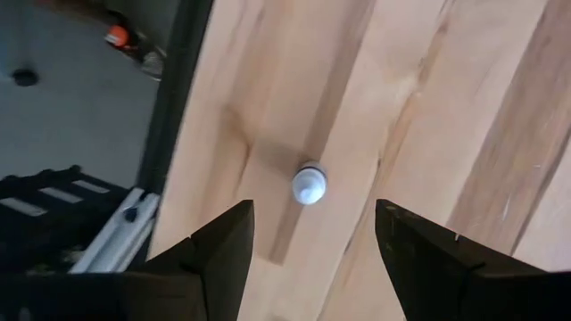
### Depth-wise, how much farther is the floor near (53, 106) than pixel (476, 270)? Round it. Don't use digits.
ninety-seven centimetres

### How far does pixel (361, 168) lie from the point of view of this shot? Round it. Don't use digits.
nineteen centimetres

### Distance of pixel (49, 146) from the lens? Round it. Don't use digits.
one hundred five centimetres

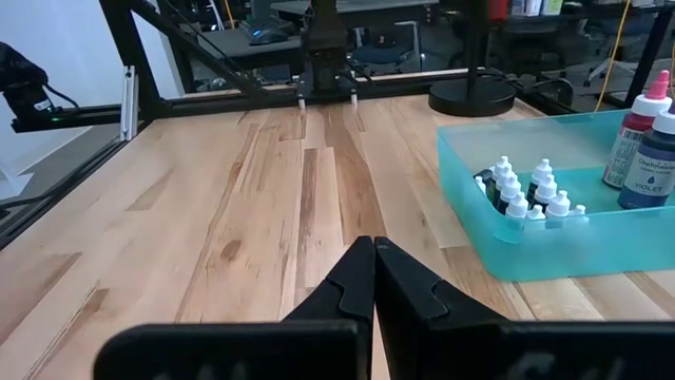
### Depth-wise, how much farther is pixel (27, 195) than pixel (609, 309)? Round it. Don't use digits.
twenty centimetres

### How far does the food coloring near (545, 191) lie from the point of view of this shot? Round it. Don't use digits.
twenty-nine centimetres

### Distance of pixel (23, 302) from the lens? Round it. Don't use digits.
thirty centimetres

